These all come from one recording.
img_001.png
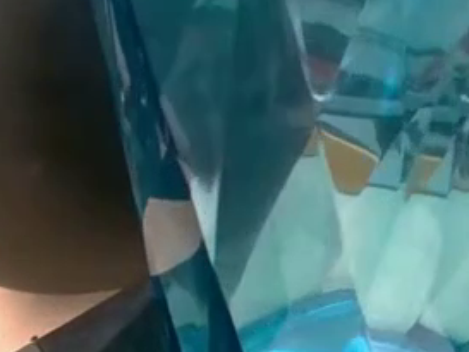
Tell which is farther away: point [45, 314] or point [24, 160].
point [45, 314]

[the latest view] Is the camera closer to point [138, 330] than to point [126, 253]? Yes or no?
yes

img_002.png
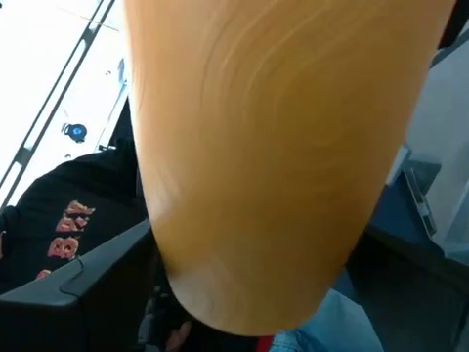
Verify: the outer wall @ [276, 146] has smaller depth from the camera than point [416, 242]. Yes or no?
yes

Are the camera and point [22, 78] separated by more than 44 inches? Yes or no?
yes

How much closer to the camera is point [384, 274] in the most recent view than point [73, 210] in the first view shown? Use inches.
2.1 inches

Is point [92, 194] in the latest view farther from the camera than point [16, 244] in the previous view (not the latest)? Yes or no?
yes

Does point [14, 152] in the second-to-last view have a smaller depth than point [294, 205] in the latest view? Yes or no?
no

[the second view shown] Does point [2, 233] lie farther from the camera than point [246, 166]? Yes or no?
yes

